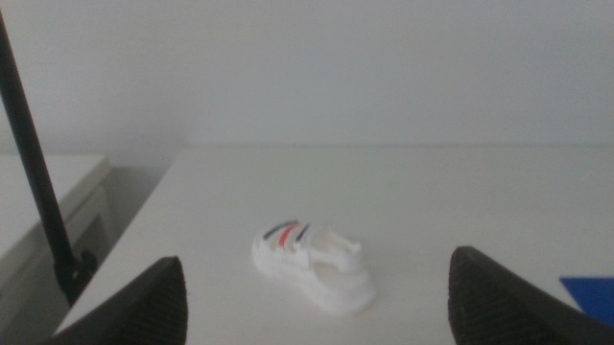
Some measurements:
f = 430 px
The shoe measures 5.7 cm across.
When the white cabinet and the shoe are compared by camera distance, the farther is the white cabinet.
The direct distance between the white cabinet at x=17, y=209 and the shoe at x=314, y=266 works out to 37.7 cm.
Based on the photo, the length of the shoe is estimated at 10.9 cm.
